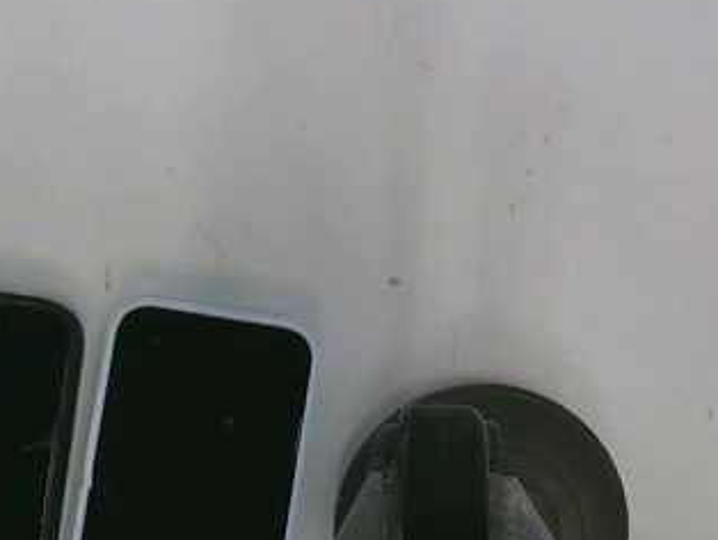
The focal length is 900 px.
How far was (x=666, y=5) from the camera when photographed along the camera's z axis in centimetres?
38.4

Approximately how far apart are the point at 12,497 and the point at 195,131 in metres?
0.146

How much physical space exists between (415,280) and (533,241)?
0.171ft

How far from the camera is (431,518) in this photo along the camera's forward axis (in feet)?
0.381

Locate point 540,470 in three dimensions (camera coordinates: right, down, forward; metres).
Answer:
(0.070, 0.077, 0.334)

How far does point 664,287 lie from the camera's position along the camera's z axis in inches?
14.42

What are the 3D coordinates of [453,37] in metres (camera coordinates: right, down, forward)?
(0.039, -0.092, 0.369)

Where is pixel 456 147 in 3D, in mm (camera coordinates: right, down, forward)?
(40, -48, 363)

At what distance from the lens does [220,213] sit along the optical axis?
0.347 m

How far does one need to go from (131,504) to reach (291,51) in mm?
180

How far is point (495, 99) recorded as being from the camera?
0.368 m

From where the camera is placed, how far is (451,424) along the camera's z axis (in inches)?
5.05

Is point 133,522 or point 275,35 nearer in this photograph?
point 133,522

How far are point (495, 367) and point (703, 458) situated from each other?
99mm

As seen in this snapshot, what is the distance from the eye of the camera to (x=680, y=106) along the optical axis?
1.241ft

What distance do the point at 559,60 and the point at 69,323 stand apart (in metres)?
0.217

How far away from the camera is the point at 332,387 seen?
34.3cm

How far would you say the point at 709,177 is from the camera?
1.232 feet

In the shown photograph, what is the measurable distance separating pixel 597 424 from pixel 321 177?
0.148 m

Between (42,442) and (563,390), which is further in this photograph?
(563,390)

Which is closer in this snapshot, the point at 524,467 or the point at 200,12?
the point at 524,467
